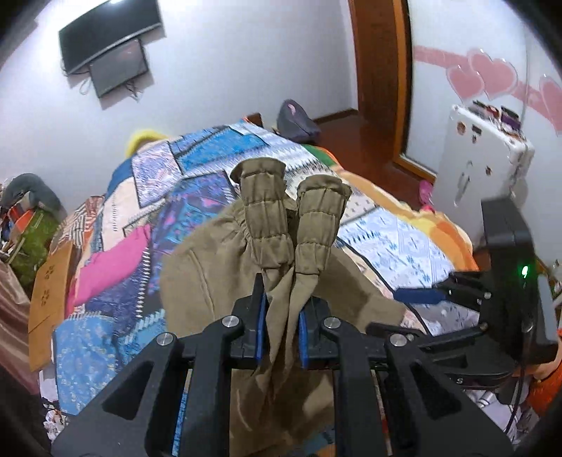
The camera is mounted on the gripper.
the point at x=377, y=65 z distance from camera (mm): 1494
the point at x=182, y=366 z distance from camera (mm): 62
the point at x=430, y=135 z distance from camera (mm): 992
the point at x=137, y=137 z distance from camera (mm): 1225
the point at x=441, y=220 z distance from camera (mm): 310
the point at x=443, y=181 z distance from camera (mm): 779
